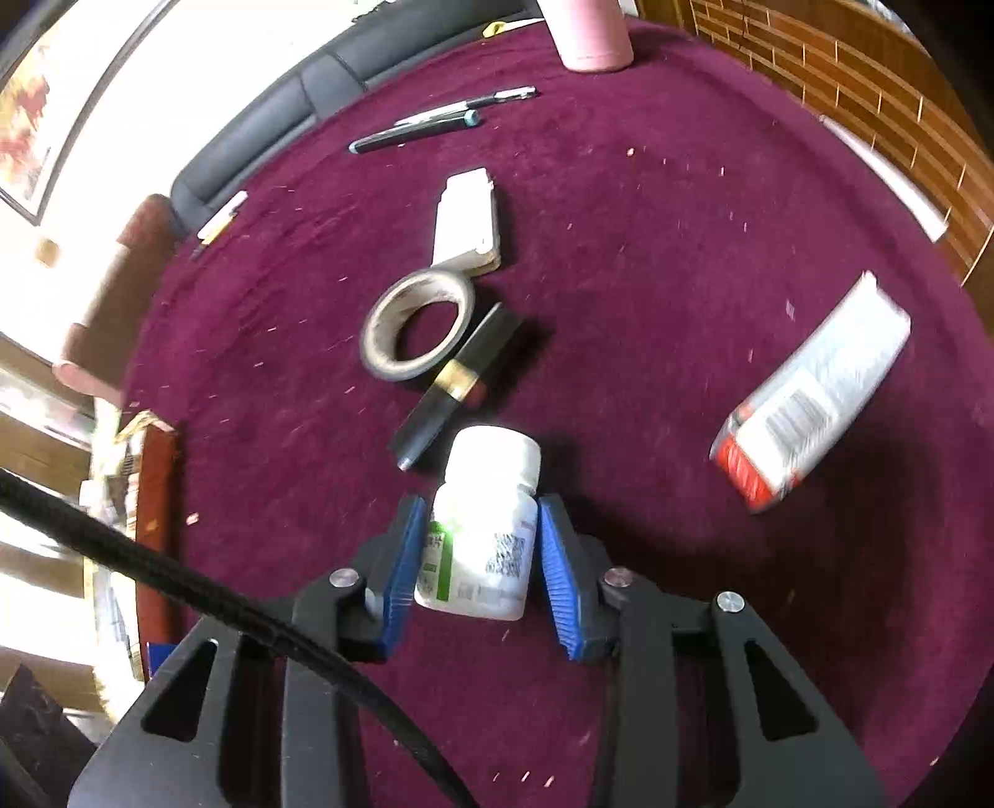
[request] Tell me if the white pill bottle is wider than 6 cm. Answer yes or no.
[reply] no
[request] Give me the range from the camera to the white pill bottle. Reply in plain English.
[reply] The white pill bottle lies at roughly 10.6 cm from the camera.
